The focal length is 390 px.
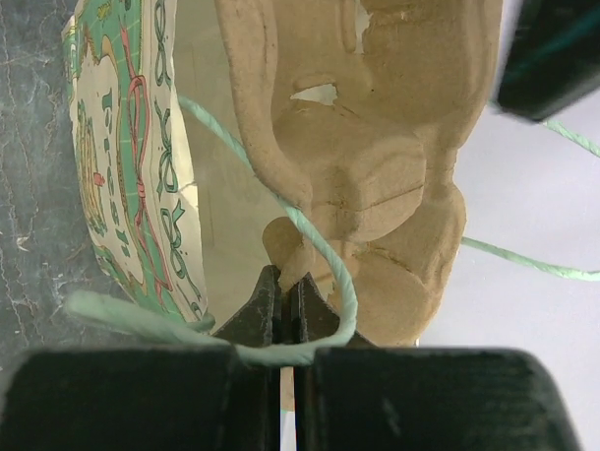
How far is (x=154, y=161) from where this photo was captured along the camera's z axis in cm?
13.5

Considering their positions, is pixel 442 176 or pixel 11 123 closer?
pixel 442 176

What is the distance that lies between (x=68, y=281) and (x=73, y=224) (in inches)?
1.99

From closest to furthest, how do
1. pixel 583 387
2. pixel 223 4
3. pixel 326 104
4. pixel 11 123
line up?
pixel 223 4
pixel 326 104
pixel 11 123
pixel 583 387

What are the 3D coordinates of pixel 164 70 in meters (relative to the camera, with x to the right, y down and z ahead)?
(-0.042, -0.049, 0.119)

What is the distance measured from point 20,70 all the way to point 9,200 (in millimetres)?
100

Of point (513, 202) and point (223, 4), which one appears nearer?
point (223, 4)

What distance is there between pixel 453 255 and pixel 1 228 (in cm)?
32.3

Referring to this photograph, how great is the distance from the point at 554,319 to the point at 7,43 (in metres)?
0.520

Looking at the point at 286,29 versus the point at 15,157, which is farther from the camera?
the point at 15,157

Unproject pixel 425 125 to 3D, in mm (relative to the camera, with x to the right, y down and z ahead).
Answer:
(47, -37, 143)

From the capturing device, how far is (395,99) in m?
0.150

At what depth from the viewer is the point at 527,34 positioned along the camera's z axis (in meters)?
0.078

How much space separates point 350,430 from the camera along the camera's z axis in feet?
0.101

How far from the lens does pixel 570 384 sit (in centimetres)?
35.7

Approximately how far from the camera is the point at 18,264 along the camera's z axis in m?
0.302

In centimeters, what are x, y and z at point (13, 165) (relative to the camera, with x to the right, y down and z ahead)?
(-22.2, -4.6, 29.1)

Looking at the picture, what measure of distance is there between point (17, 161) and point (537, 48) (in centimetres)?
34.4

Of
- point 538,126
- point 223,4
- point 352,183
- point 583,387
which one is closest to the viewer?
point 223,4

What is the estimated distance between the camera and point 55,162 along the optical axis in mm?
311

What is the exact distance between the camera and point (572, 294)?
0.360 meters

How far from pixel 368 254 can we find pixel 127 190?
0.381 ft

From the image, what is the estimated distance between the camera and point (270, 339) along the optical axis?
0.085 meters
